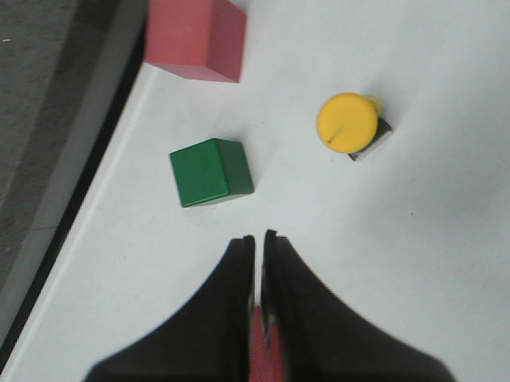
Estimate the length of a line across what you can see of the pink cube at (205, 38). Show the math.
Physical size ≈ 8.3 cm
Opposite edges: (146, 33), (243, 42)
Size in pixels = √((243 − 146)² + (42 − 33)²) = 97 px
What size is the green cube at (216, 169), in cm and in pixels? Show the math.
Physical size ≈ 6.3 cm
Opposite edges: (175, 180), (246, 162)
Size in pixels = √((246 − 175)² + (180 − 162)²) = 73 px
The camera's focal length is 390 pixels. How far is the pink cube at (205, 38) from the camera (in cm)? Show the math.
Depth = focal length × physical size / size in pixels = 390 × 8.3 / 97 = 33.4 cm
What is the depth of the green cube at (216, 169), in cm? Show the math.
Depth = focal length × physical size / size in pixels = 390 × 6.3 / 73 = 33.7 cm
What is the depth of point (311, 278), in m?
0.088
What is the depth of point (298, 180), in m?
0.336
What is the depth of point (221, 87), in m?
0.369
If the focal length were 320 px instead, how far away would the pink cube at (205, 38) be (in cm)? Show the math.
Depth = focal length × physical size / size in pixels = 320 × 8.3 / 97 = 27.4 cm
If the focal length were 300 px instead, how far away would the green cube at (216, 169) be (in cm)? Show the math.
Depth = focal length × physical size / size in pixels = 300 × 6.3 / 73 = 25.9 cm
